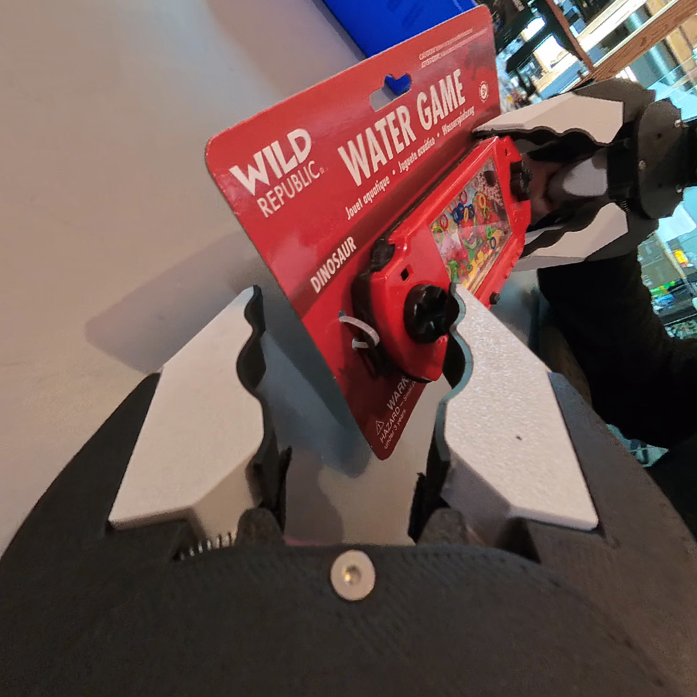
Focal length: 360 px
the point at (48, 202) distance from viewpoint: 136 mm
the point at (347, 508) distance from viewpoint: 171 mm
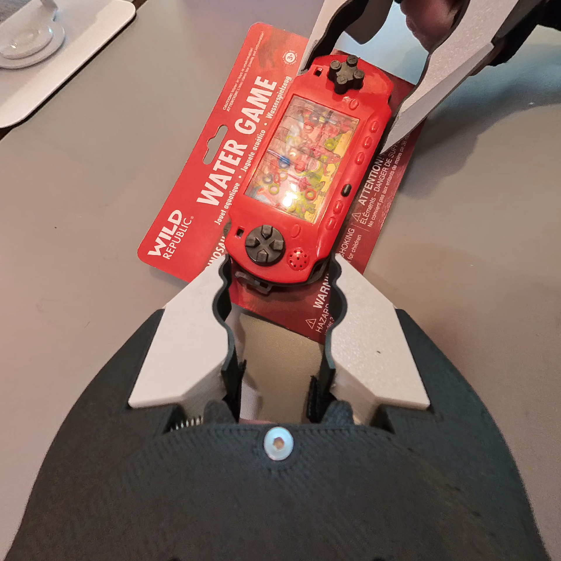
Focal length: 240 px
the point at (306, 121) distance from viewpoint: 145 mm
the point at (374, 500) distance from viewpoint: 42 mm
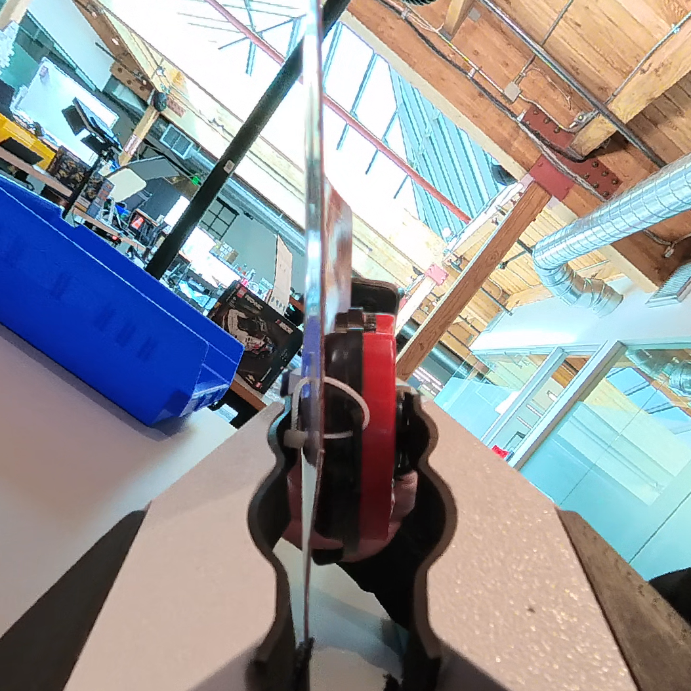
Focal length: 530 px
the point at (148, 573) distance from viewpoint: 75 mm
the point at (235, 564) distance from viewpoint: 77 mm
